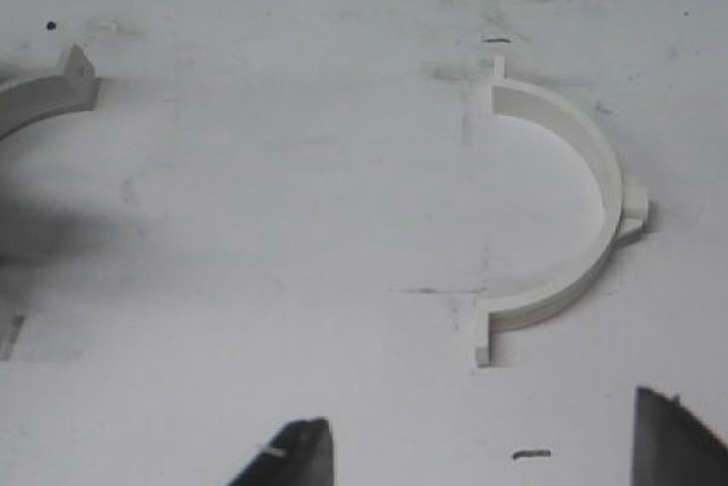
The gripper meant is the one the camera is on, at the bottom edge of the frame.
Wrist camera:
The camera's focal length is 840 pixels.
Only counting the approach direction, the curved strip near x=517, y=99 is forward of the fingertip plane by 300 mm.
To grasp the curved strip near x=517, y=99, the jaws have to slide right.
